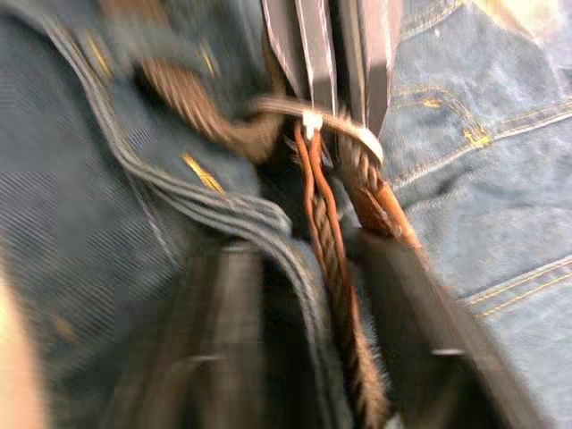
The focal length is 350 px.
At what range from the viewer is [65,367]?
9.3 cm

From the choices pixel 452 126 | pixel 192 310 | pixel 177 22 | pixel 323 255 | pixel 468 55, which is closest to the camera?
pixel 192 310

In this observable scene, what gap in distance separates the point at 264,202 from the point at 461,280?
112 millimetres

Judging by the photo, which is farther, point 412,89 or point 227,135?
point 412,89

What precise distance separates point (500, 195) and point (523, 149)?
4.5 cm

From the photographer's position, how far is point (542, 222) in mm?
189

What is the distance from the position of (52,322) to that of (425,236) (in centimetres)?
13.8

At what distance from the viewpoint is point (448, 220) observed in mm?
160

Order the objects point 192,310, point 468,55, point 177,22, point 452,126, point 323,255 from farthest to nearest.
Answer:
1. point 468,55
2. point 452,126
3. point 177,22
4. point 323,255
5. point 192,310

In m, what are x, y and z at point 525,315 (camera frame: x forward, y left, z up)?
(0.164, -0.112, -0.048)

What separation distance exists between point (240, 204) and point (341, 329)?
0.036m

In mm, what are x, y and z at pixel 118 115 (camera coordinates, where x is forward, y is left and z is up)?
(108, 52, 30)

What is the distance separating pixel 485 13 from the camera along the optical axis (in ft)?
0.811

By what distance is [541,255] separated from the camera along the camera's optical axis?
0.594ft

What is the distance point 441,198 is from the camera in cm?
16.3

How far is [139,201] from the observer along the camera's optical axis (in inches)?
4.19

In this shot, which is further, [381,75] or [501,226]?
[501,226]

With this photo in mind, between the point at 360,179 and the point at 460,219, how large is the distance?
0.312ft

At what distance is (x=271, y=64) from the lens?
10.2cm

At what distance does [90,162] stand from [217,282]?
7.1 cm

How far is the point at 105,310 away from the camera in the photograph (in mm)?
98

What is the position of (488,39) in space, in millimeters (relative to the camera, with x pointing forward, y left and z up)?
(238, -138, 117)

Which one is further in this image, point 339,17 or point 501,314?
point 501,314
